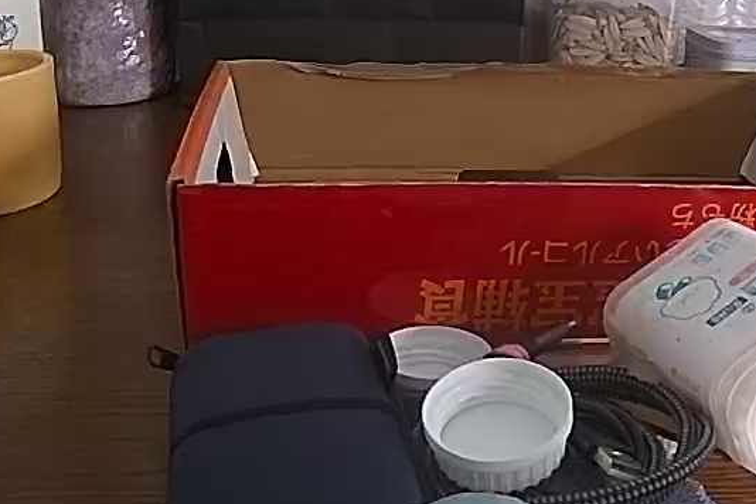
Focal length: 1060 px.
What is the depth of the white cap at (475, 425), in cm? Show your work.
Physical span ≈ 4.1 cm
Endpoints: (422, 425), (572, 425)
Span in the image = 572 - 422 = 150 px
Depth = focal length * physical span / span in the image = 1060 * 4.1 / 150 = 29.0 cm
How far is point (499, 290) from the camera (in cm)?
38.9
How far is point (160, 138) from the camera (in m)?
0.68
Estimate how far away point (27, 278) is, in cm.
46.4
